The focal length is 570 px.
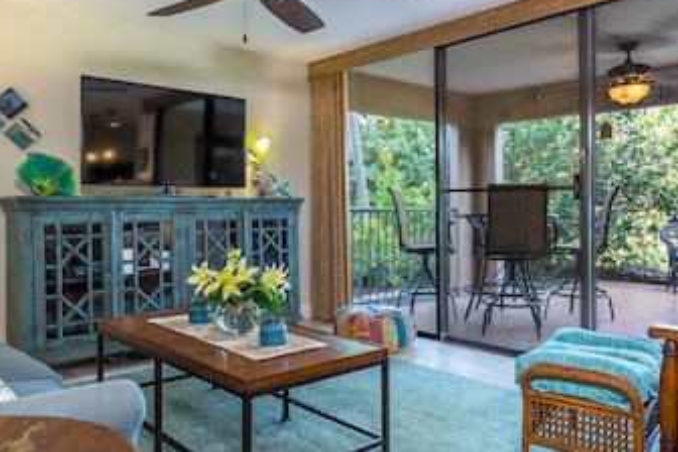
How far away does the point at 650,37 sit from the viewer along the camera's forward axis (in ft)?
11.6

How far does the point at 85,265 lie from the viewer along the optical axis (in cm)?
365

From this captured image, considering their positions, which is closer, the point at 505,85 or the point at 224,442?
the point at 224,442

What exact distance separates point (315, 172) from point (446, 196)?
1.34 m

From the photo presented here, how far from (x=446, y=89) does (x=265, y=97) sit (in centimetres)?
158

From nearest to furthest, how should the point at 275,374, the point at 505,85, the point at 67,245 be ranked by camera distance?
1. the point at 275,374
2. the point at 67,245
3. the point at 505,85

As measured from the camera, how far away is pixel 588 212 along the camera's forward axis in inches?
133

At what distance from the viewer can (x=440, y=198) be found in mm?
4314

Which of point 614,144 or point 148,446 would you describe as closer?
point 148,446

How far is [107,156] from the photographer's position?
393 cm

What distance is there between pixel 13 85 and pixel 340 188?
2.45m

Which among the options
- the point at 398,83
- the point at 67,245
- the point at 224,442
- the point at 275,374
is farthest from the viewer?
the point at 398,83

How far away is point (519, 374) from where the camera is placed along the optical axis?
6.75 feet

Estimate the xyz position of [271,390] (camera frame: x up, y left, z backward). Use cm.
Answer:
(-52, 21, -186)

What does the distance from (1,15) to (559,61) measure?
359cm

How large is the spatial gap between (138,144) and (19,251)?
3.37 ft

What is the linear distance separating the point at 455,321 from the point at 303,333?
244 centimetres

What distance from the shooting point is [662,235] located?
4939mm

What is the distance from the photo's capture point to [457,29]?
3899 millimetres

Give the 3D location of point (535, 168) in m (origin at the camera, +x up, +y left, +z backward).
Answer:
(0.40, -1.37, -3.89)

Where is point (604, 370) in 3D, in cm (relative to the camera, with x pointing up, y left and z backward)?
(-47, -88, -186)

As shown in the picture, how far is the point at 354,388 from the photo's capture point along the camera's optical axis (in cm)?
313

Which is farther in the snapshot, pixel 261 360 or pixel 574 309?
pixel 574 309
